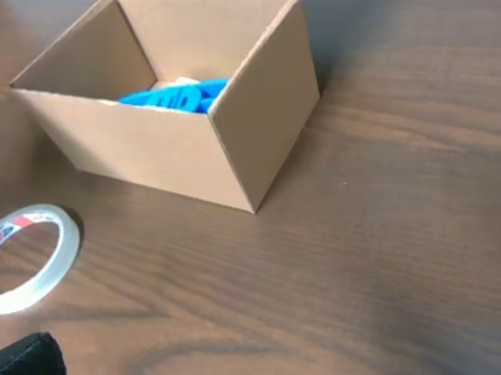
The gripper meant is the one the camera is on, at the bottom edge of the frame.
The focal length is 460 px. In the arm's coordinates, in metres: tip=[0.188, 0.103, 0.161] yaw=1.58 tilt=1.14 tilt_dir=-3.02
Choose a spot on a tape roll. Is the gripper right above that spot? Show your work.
Tape roll: at (6, 302)
Spot straight below the gripper: below the image
Gap right in the image ≈ -0.255 m
Gap up in the image ≈ 0.126 m
Image right, in the arm's axes = (cos(yaw), sin(yaw)) = (cos(1.58), sin(1.58)) = (-0.009, 1.000)
Image up, in the arm's axes = (-sin(yaw), cos(yaw)) = (-1.000, -0.009)
Move = gap right × image right + gap up × image up = -0.255 × (-0.009, 1.000) + 0.126 × (-1.000, -0.009) = (-0.124, -0.256) m
Target = tip + move = (0.188, 0.103) + (-0.124, -0.256) = (0.064, -0.153) m
Length of the move = √((-0.124)² + (-0.256)²) = 0.284 m
Lined up (within 0.02 m)? 0.284 ≥ 0.02, so no
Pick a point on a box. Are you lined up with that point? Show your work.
Box: at (199, 17)
Spot straight below the gripper: below the image
Gap right in the image ≈ -0.102 m
Gap up in the image ≈ 0.343 m
Image right, in the arm's axes = (cos(yaw), sin(yaw)) = (cos(1.58), sin(1.58)) = (-0.009, 1.000)
Image up, in the arm's axes = (-sin(yaw), cos(yaw)) = (-1.000, -0.009)
Move = gap right × image right + gap up × image up = -0.102 × (-0.009, 1.000) + 0.343 × (-1.000, -0.009) = (-0.342, -0.105) m
Target = tip + move = (0.188, 0.103) + (-0.342, -0.105) = (-0.154, -0.002) m
Length of the move = √((-0.342)² + (-0.105)²) = 0.358 m
Lined up (within 0.02 m)? 0.358 ≥ 0.02, so no
